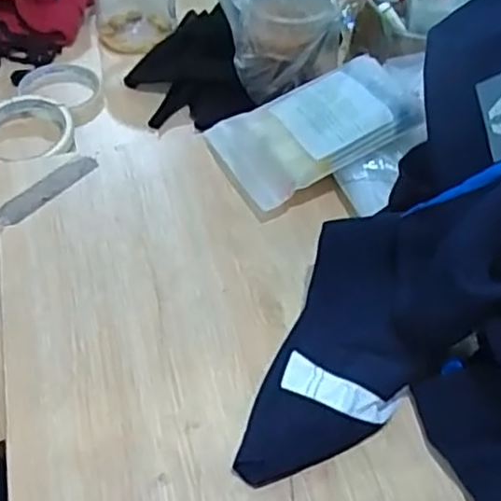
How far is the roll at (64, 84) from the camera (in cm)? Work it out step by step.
Opposite edges: (28, 72), (99, 109)
Physical size ≈ 8.7 cm
Size in pixels = √((99 - 28)² + (109 - 72)²) = 80 px
Focal length ≈ 680 px
Depth = focal length · physical size / size in pixels = 680 · 8.7 / 80 = 73.9 cm
